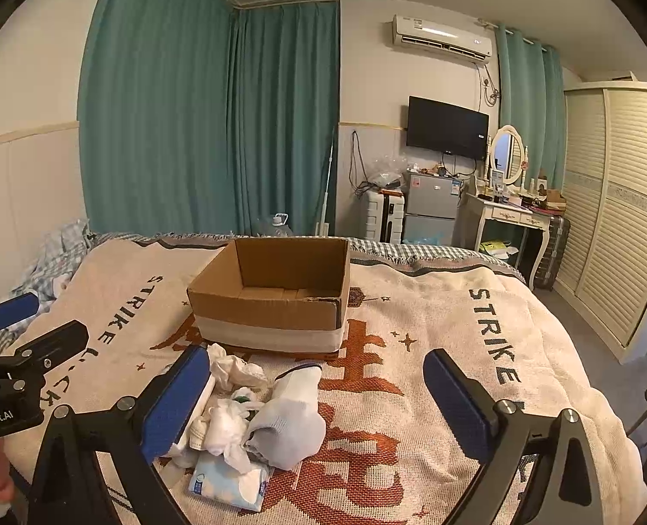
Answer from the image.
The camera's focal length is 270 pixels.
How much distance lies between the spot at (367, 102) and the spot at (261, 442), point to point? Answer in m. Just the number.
2.24
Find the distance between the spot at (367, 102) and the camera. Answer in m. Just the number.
1.85
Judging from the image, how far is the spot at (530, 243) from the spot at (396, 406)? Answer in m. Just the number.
2.36
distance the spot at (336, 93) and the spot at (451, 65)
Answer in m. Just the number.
1.04
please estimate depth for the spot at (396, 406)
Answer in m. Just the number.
0.29
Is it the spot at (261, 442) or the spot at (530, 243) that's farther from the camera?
spot at (530, 243)
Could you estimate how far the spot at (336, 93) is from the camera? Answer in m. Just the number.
1.86
